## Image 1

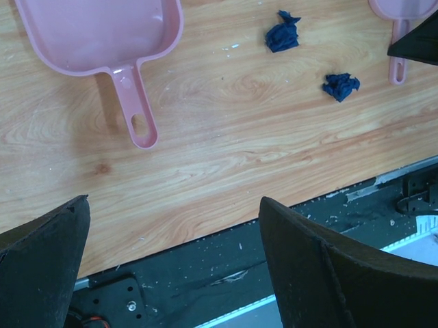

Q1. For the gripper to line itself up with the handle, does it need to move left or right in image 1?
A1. Left.

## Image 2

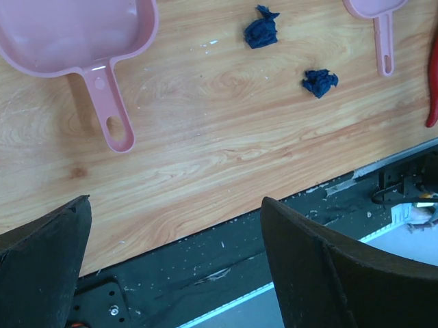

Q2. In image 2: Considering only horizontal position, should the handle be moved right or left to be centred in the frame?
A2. Right.

